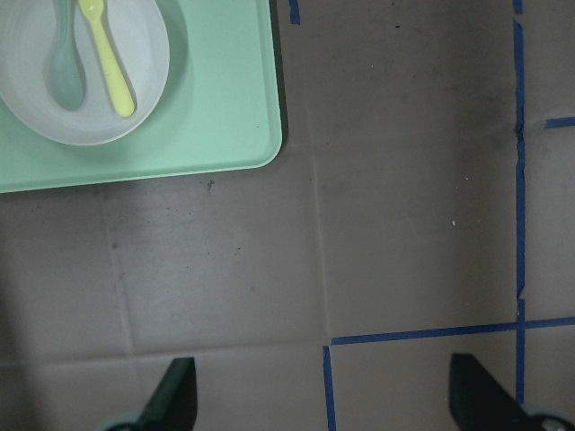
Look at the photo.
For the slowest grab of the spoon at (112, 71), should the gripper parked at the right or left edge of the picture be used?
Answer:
right
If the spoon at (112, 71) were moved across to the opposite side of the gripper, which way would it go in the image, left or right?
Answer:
right
